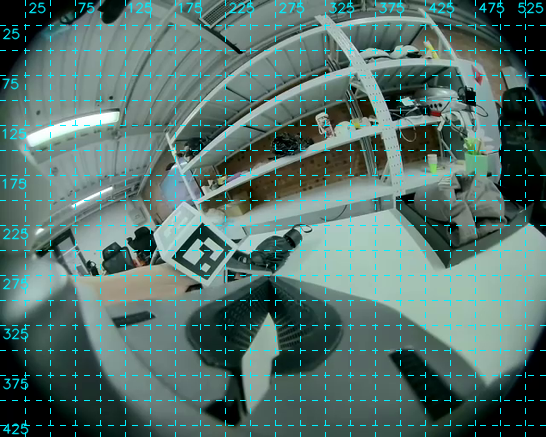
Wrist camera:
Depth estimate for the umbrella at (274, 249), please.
It's roughly 27.6 cm from the lens.

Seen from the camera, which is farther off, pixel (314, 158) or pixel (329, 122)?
Pixel (314, 158) is farther.

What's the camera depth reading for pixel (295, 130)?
That's 129.9 cm.

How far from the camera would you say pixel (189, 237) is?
Around 12.3 cm.

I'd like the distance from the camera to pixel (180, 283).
It's 13.7 cm away.

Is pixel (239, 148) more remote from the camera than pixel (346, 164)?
Yes

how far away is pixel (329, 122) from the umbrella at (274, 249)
approx 91.9 cm

